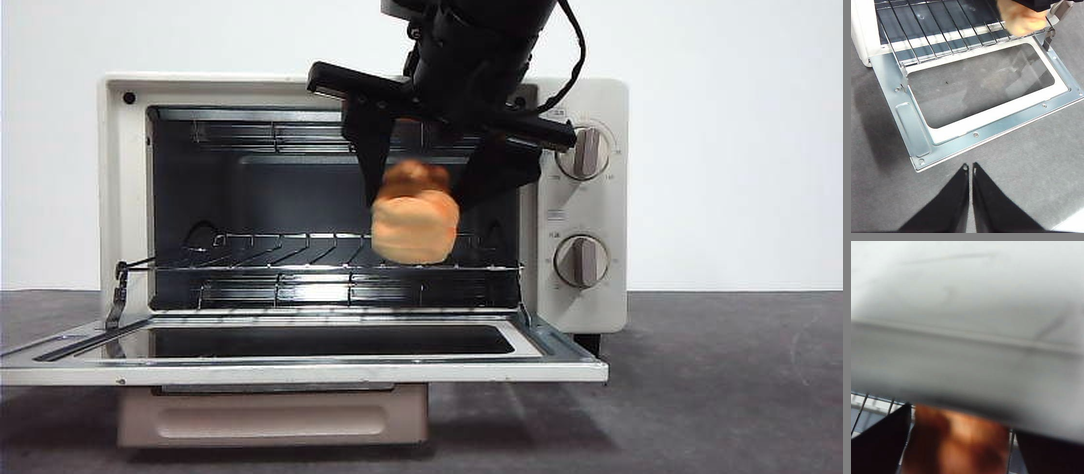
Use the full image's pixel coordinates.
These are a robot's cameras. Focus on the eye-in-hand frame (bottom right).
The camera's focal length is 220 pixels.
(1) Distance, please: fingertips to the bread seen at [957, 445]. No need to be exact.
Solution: 2 centimeters, roughly.
